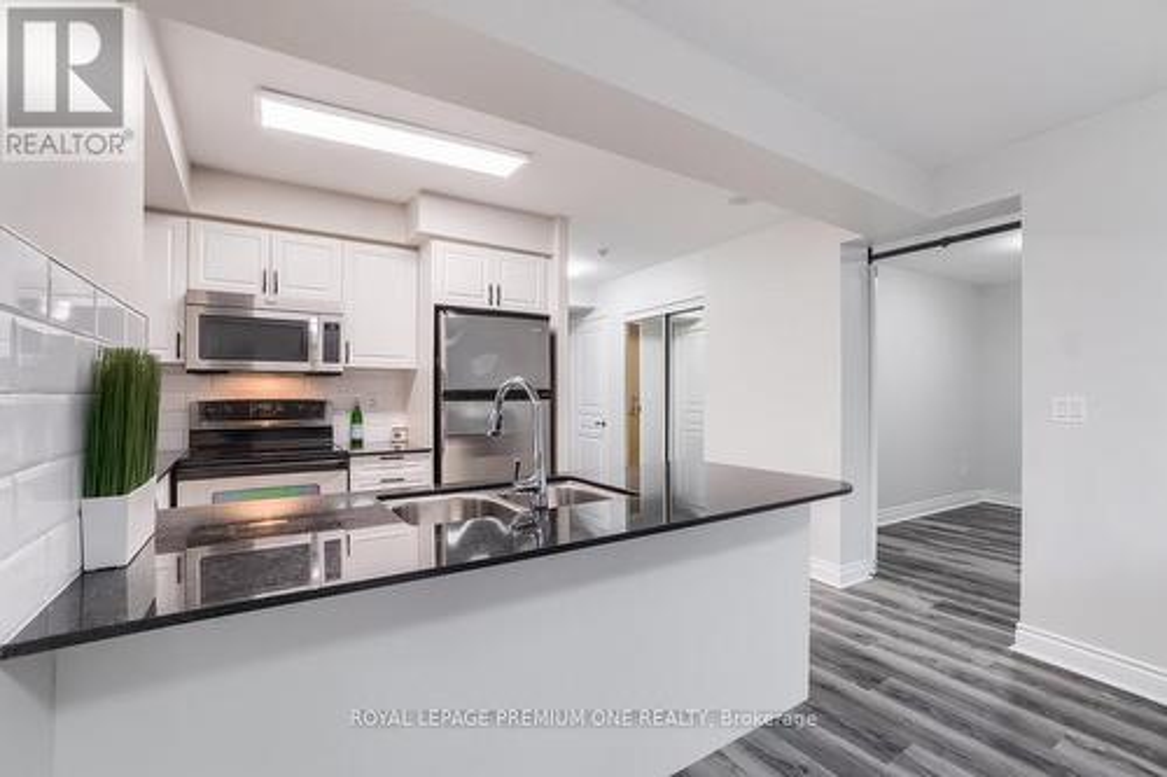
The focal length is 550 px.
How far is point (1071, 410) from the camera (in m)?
2.549
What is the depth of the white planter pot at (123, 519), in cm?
102.1
